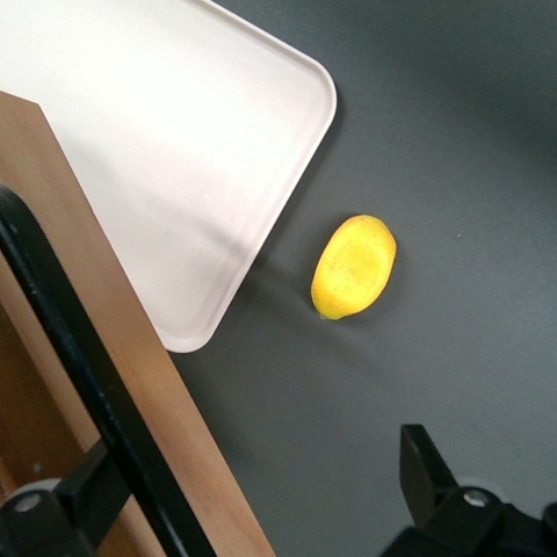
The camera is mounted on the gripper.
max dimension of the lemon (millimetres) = 84
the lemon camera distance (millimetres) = 332
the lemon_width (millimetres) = 53
